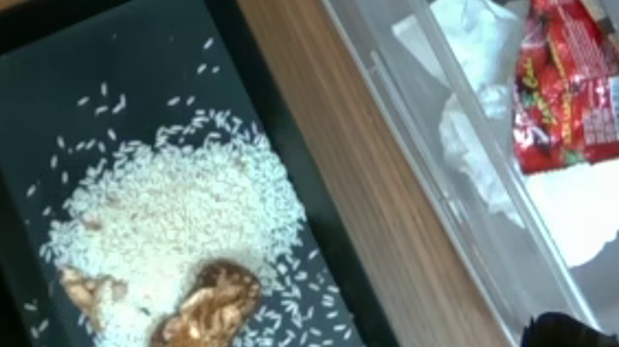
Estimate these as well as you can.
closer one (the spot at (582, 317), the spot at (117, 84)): the spot at (582, 317)
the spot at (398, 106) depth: 43.2 centimetres
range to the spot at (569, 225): 42.0 centimetres
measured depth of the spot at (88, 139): 39.4 centimetres
